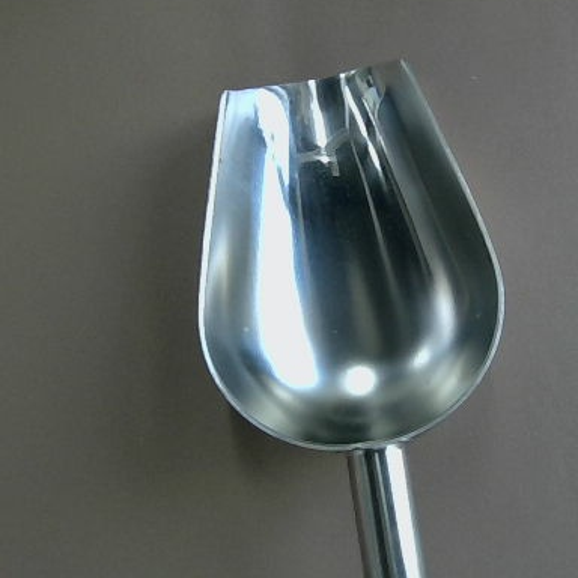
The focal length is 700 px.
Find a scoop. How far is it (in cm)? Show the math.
Pixel: (349, 312)
Opposite edges: (202, 344), (489, 363)
Size in the image = sqrt((489 - 202)**2 + (363 - 344)**2) = 288 px
Actual size ~ 9.0 cm
Distance from the camera = focal length * actual size / size in the image = 700 * 9.0 / 288 = 21.9 cm
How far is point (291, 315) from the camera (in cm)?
23.7
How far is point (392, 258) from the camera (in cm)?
24.1
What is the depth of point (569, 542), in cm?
24.3
